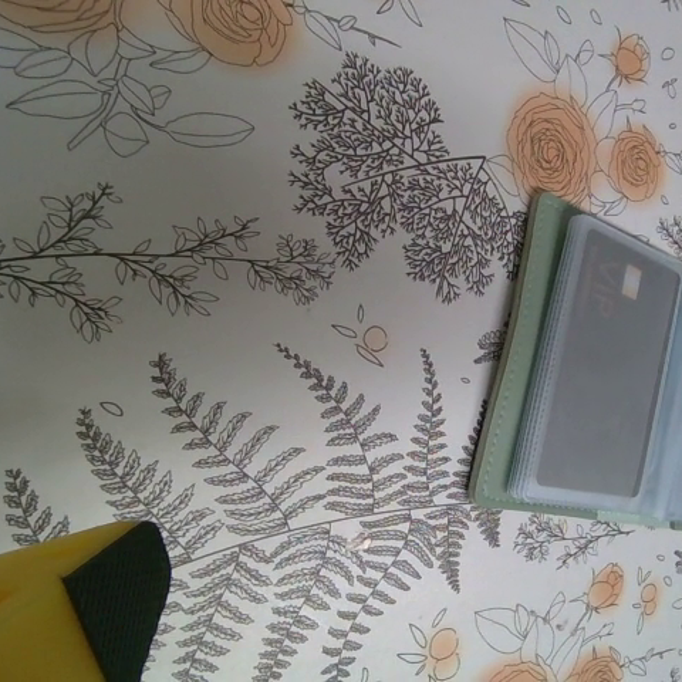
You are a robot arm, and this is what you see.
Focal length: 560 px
lateral gap from the jaws to the grey credit card: right 6.2 centimetres
the grey credit card forward distance from tips along the tool axis: 9.9 centimetres
